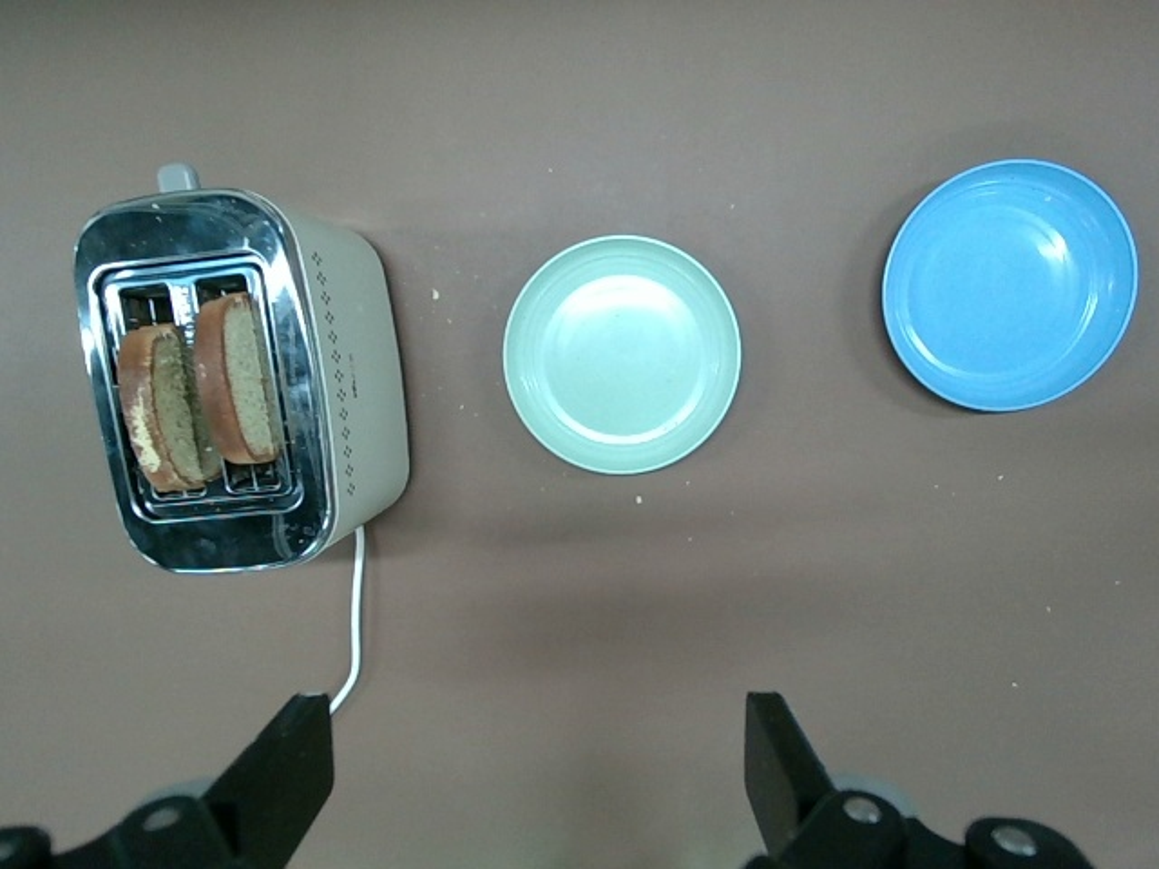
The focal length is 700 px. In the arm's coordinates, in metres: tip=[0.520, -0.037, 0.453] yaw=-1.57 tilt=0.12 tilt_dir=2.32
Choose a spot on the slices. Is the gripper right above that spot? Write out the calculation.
Slices: pixel (238, 381)
Going straight down, the gripper lands at: (618, 425)
Gap right in the image: about -0.219 m
Gap up in the image: about 0.060 m
Image right, in the arm's axes = (cos(yaw), sin(yaw)) = (cos(-1.57), sin(-1.57)) = (0.001, -1.000)
Image up, in the arm's axes = (-sin(yaw), cos(yaw)) = (1.000, 0.001)
Move = gap right * image right + gap up * image up = -0.219 * (0.001, -1.000) + 0.060 * (1.000, 0.001) = (0.060, 0.219) m
Goal = tip + move = (0.520, -0.037) + (0.060, 0.219) = (0.580, 0.182) m
Distance to move = sqrt(0.060^2 + 0.219^2) = 0.227 m
Lined up (within 0.02 m)? 0.227 >= 0.02, so no
